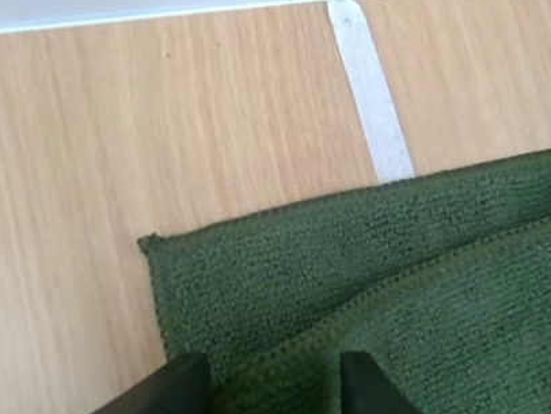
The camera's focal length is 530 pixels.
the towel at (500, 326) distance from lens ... 5.5 inches
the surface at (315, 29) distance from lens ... 6.4 inches
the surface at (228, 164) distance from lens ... 5.9 inches
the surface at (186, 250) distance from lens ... 5.6 inches
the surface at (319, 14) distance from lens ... 6.4 inches
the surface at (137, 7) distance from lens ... 6.0 inches
